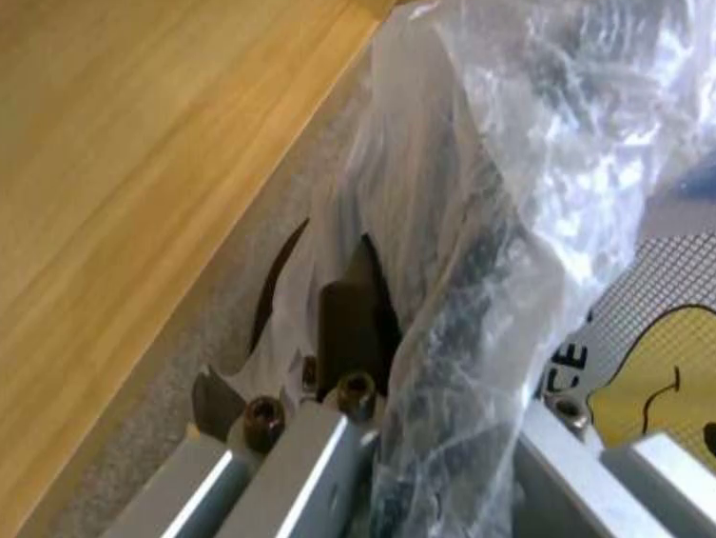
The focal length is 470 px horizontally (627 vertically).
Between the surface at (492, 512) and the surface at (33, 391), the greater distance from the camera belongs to the surface at (33, 391).
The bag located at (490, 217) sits 94 mm from the camera.
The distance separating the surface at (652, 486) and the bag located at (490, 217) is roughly 46 mm.
